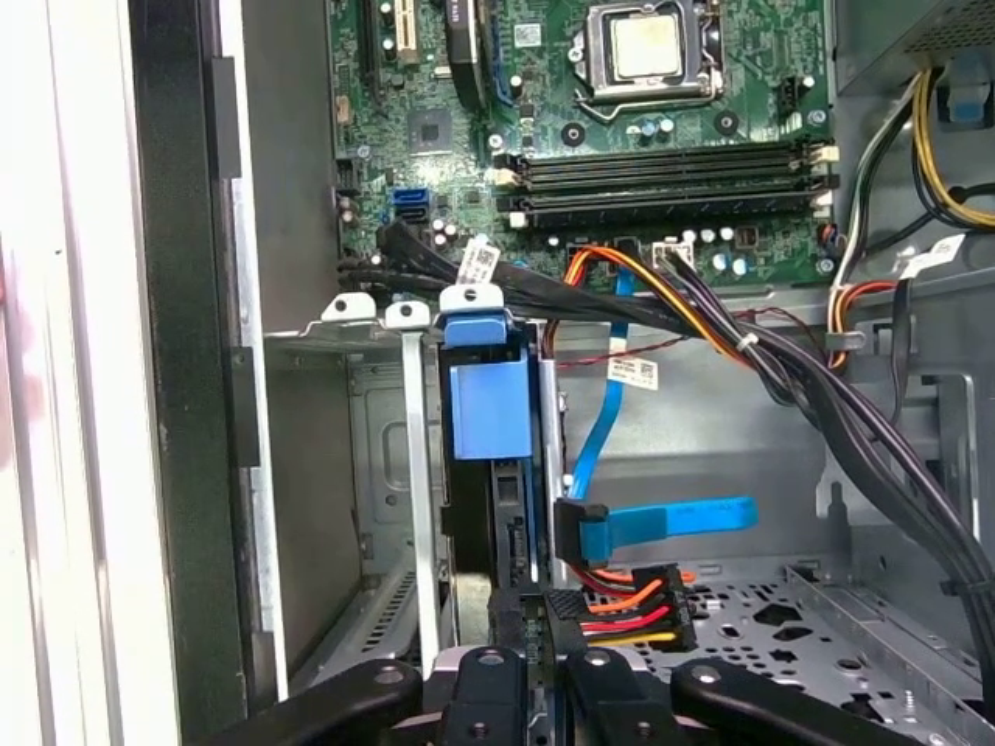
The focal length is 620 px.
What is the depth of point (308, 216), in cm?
26.8
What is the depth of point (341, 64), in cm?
31.2
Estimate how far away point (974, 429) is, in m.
0.21
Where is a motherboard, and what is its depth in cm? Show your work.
Location: (655, 128)
Opposite edges: (335, 142), (830, 142)
Span in the image = 830 - 335 = 495 px
Real span ≈ 24.2 cm
Depth = focal length * real span / span in the image = 620 * 24.2 / 495 = 30.3 cm
